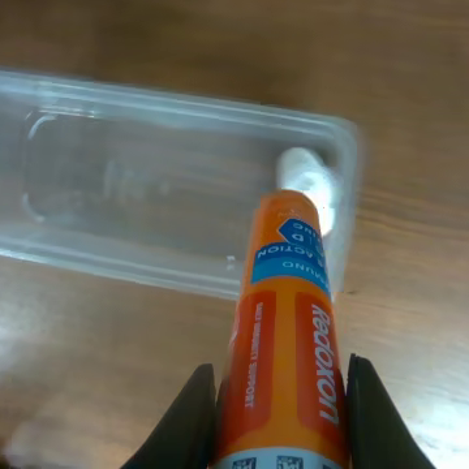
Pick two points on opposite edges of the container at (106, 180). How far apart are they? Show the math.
Physical size ≈ 17.8 cm
Edge pixels: (121, 277), (148, 90)
Apparent size = √((148 − 121)² + (277 − 90)²) = 189 px
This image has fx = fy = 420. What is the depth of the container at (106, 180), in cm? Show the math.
Distance = focal length × physical size ÷ apparent size = 420 × 17.8 ÷ 189 = 39.6 cm
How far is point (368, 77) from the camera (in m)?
0.367
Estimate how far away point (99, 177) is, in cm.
40.2
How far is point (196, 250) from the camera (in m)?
0.397
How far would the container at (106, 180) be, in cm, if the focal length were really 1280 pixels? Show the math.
Distance = focal length × physical size ÷ apparent size = 1280 × 17.8 ÷ 189 = 120.6 cm
